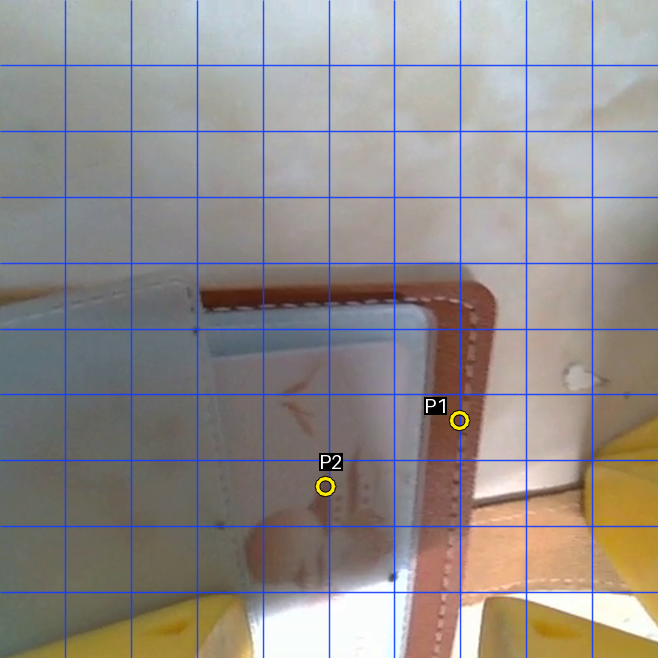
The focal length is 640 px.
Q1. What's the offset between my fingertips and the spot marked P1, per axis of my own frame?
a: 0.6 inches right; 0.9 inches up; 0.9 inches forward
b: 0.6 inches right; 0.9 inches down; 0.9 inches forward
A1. a

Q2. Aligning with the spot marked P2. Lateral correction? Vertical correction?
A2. 0.2 inches left; 0.7 inches up

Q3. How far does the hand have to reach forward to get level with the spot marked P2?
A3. 0.4 inches

